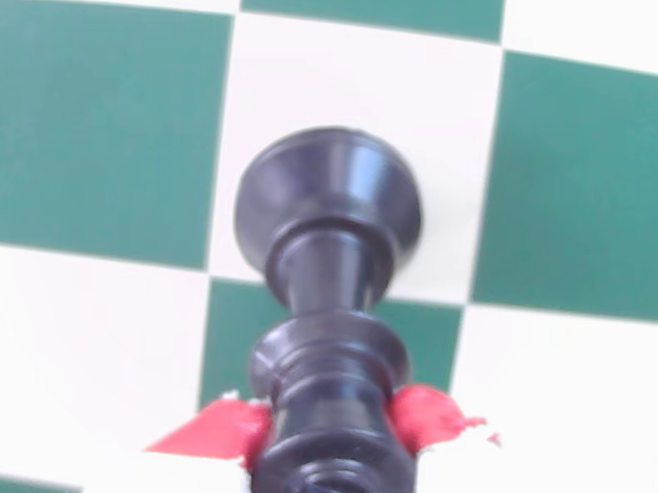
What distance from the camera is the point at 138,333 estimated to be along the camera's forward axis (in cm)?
15.0

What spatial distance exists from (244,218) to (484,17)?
44mm

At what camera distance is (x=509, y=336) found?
15.0cm

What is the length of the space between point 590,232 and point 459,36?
35 mm

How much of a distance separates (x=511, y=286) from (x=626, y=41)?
0.04 meters

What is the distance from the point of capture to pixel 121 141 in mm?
144

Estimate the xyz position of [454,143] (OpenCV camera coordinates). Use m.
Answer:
(0.018, -0.014, 0.144)

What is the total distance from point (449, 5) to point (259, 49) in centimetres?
2.7

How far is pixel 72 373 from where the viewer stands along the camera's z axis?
0.497ft

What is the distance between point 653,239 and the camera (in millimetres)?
147

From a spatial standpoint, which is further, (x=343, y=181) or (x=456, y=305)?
(x=456, y=305)

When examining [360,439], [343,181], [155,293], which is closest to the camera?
[360,439]

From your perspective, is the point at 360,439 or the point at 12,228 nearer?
the point at 360,439

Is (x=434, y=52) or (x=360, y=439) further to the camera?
(x=434, y=52)

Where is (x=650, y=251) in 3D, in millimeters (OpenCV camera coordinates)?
(48, 1, 148)

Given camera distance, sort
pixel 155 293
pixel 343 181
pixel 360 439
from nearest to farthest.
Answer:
pixel 360 439 < pixel 343 181 < pixel 155 293

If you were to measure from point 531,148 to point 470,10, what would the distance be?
22mm

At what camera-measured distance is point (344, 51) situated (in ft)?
0.47

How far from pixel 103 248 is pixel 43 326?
16 millimetres

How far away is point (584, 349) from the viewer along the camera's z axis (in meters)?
0.15

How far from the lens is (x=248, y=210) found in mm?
133

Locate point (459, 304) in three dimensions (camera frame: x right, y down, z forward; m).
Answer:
(0.019, 0.008, 0.149)

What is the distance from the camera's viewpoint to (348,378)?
0.340ft
